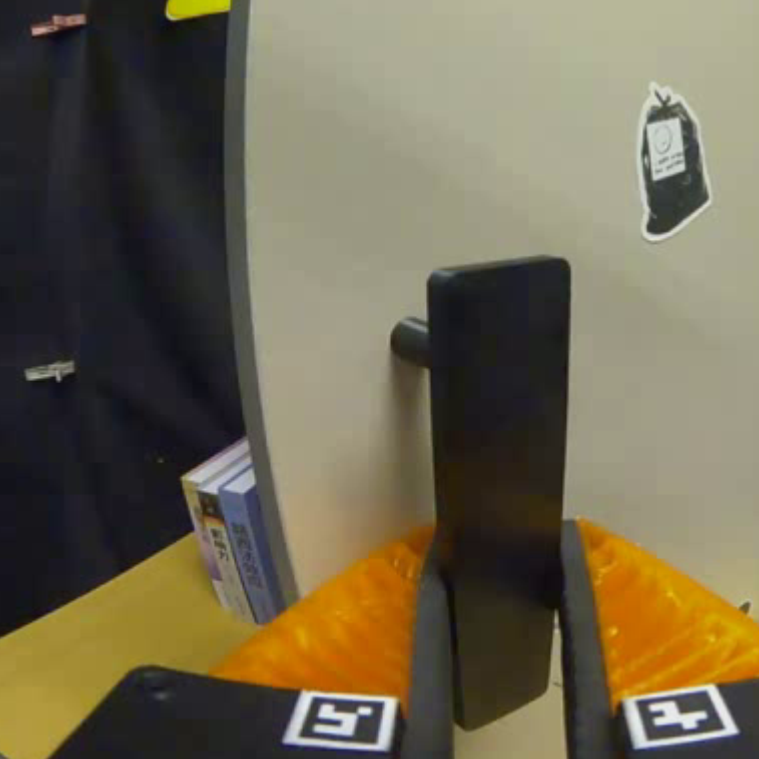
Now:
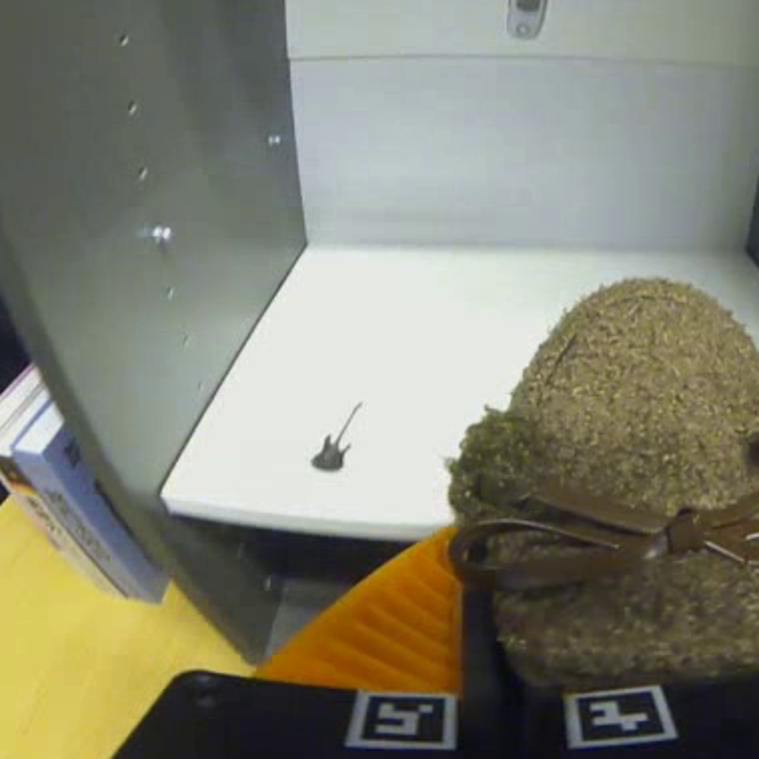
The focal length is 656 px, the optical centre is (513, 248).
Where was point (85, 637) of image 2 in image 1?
[213, 644]
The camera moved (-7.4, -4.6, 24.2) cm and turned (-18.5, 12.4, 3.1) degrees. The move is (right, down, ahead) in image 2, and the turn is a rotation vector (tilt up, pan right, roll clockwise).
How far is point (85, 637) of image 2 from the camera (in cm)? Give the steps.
Match in image 1: (213, 644)
Lens distortion: too large to triangulate
Depth ≈ 39.1 cm
